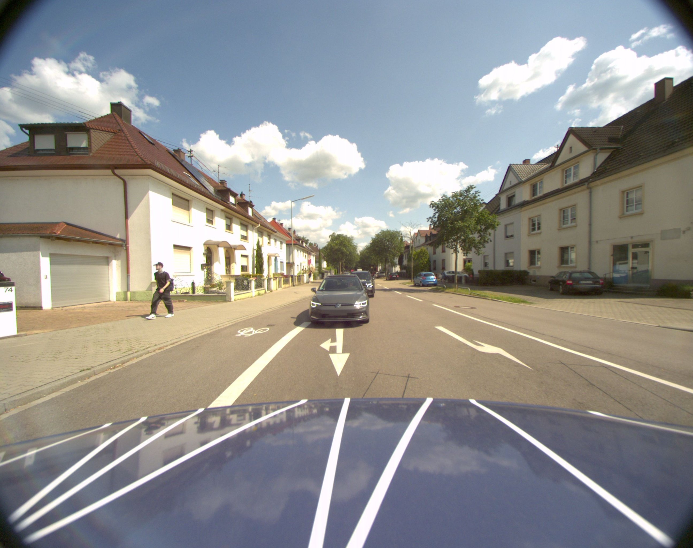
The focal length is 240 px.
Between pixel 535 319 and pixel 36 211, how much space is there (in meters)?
22.1

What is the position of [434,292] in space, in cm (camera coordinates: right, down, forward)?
(691, 130, 1955)

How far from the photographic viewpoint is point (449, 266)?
40.6 metres

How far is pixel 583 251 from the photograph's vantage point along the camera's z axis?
1710 centimetres

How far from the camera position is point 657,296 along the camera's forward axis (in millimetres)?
12658

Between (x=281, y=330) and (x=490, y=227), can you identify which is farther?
(x=490, y=227)

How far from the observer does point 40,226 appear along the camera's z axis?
37.9 ft

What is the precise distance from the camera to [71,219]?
38.0 feet

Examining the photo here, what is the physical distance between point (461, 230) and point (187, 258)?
17.7 m

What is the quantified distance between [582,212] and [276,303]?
21.5 m

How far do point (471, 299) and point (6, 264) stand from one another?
21.2 metres

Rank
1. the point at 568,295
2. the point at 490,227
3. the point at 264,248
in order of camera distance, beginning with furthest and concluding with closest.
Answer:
1. the point at 264,248
2. the point at 490,227
3. the point at 568,295

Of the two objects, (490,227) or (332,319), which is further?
(490,227)

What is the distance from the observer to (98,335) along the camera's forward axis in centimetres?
612

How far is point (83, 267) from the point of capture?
10.5m

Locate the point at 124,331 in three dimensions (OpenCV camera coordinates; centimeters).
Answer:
(-610, 148, 664)

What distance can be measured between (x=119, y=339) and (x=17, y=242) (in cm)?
757

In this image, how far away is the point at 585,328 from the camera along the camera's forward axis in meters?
7.28

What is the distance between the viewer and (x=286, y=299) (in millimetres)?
14023

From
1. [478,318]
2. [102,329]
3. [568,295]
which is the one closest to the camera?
[102,329]

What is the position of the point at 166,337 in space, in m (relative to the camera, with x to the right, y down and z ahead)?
(-4.63, 1.55, 6.20)

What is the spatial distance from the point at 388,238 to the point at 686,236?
39010 mm

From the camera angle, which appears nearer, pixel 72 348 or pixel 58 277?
pixel 72 348
